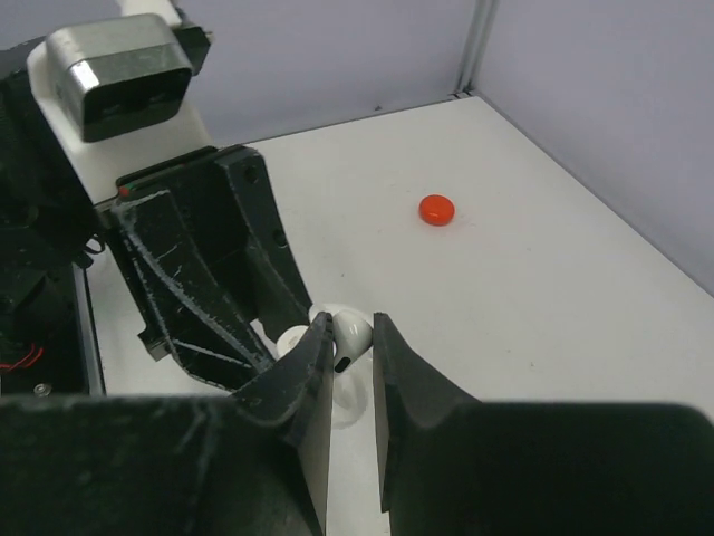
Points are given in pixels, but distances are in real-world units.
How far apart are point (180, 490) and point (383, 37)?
0.825m

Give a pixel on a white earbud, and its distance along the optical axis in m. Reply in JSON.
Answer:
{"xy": [356, 335], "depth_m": 0.142}

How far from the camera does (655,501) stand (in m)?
0.030

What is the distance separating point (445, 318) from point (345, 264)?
0.138 meters

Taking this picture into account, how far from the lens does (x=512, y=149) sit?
0.723 metres

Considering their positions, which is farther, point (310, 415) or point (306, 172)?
point (306, 172)

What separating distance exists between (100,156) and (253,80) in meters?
0.585

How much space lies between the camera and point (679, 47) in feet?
1.721

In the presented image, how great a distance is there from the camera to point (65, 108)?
0.534 ft

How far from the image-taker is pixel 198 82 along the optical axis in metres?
0.660

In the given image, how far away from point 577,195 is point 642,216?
3.63 inches

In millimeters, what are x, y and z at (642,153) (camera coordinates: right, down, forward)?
(397, -165, 602)

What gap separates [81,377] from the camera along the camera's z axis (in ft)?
1.353

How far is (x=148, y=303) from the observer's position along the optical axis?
207 millimetres

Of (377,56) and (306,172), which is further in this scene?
(377,56)

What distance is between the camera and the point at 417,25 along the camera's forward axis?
0.751 m

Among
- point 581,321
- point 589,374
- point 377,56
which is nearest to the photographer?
point 589,374

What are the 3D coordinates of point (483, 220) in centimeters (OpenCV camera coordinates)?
(17.5, -7.1, 61.0)
